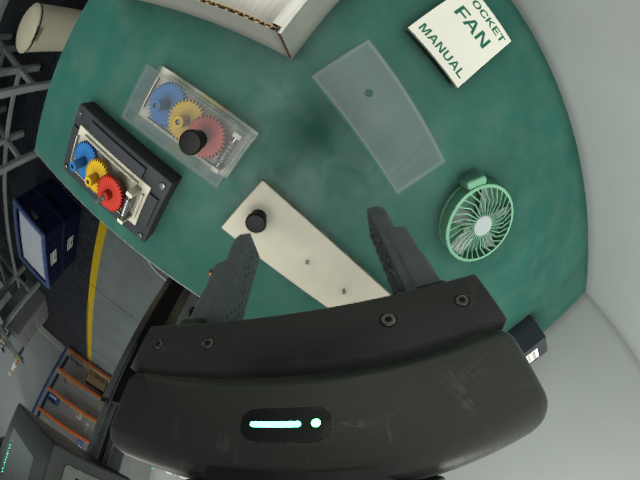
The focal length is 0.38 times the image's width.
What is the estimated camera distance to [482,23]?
139 millimetres

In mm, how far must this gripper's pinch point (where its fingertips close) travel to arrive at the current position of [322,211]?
114

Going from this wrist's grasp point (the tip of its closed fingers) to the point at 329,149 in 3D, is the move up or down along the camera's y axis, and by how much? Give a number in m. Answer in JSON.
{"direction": "up", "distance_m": 0.085}

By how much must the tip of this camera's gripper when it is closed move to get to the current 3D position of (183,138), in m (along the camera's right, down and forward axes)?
(-0.104, -0.078, 0.013)

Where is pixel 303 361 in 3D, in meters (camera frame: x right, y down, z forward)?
(-0.004, 0.028, 0.052)

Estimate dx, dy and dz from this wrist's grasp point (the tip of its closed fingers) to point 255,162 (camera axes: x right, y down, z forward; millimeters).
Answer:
(-59, -74, 80)

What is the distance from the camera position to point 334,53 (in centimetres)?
18.0

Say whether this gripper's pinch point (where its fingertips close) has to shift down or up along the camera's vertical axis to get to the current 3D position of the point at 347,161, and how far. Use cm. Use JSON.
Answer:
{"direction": "up", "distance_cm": 7.4}

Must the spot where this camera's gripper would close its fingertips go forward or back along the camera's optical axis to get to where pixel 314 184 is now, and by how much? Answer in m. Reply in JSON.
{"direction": "forward", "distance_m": 0.095}

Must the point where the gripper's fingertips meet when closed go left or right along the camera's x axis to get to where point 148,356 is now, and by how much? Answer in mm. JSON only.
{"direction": "left", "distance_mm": 48}

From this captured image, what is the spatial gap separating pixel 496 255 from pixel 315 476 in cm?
38.5

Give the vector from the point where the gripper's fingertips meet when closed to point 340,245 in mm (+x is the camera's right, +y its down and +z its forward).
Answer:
(30, 10, 133)

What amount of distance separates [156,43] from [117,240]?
147.3 cm

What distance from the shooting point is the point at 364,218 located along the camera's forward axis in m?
0.269

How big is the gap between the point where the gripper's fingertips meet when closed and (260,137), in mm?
128

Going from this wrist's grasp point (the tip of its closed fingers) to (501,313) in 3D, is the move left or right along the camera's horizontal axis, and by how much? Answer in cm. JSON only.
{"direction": "right", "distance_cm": 5.2}

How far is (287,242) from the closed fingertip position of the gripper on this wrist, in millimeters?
124

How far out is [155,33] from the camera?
0.488 feet

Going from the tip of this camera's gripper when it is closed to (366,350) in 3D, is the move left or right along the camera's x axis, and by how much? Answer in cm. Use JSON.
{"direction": "right", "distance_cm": 1.7}

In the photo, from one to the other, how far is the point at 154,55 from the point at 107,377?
4015 millimetres
